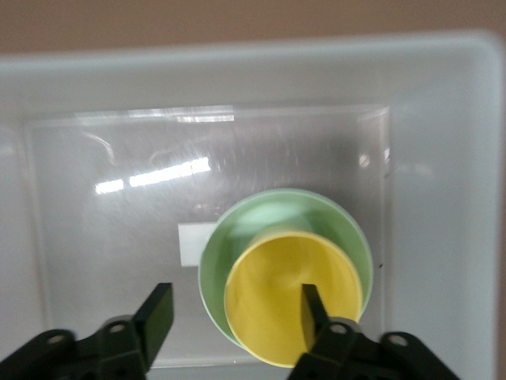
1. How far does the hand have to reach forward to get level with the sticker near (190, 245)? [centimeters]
9.5
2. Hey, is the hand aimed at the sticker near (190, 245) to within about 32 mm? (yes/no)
no
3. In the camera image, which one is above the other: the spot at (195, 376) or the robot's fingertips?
the robot's fingertips
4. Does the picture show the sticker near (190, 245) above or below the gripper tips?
above
